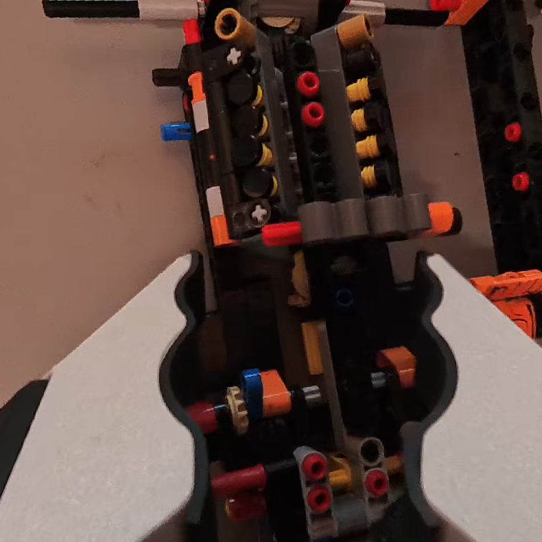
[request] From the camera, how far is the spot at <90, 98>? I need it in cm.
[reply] 17.1 centimetres
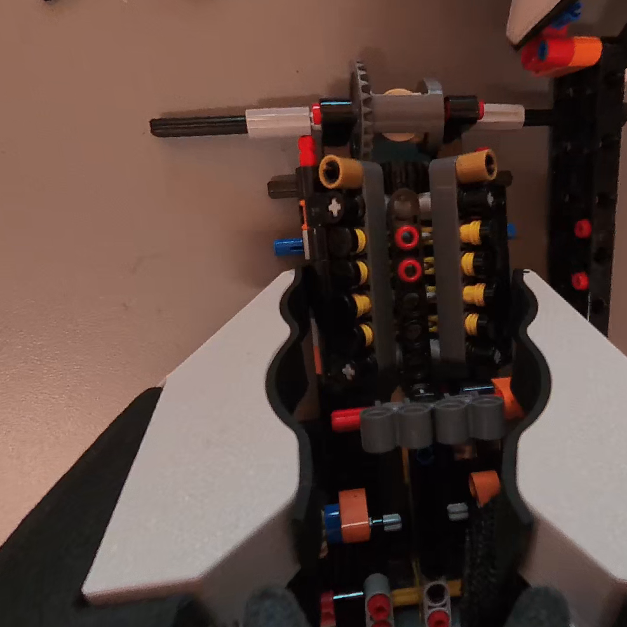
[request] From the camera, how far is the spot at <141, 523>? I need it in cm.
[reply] 7.3 centimetres
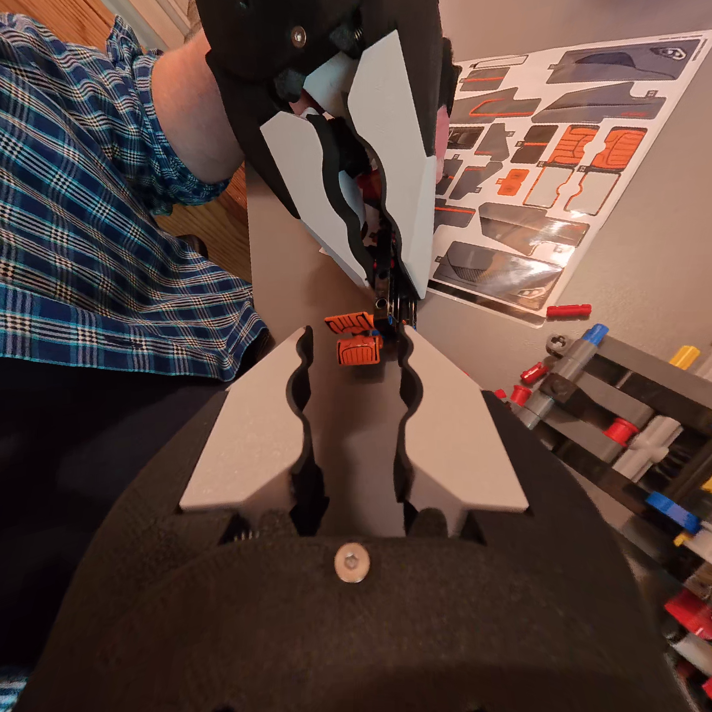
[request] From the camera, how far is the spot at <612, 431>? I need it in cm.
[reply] 10.5 centimetres
